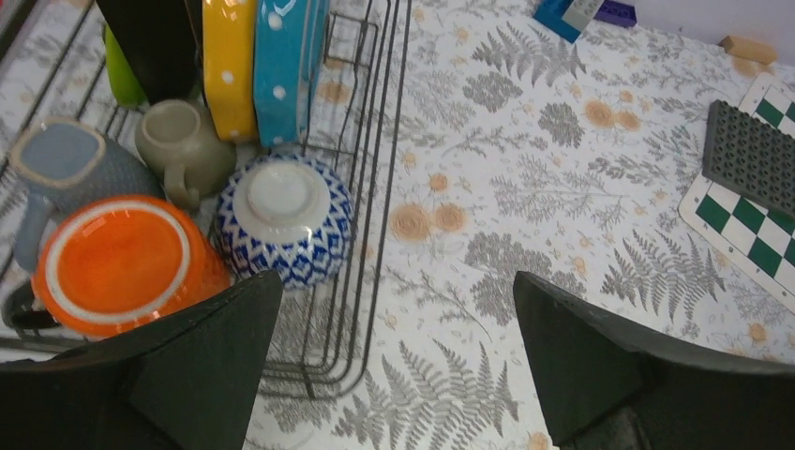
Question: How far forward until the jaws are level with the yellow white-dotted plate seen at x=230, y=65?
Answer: 5.9 inches

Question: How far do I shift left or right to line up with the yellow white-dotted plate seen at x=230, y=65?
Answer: 3.9 inches left

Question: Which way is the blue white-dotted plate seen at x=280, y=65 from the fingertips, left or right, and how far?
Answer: 2.8 inches left

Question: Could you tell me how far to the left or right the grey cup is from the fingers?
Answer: 6.0 inches left

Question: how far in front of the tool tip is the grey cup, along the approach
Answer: 6.0 inches

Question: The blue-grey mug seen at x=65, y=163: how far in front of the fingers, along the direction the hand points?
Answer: 3.7 inches

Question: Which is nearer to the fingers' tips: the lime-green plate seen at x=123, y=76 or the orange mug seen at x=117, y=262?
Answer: the orange mug

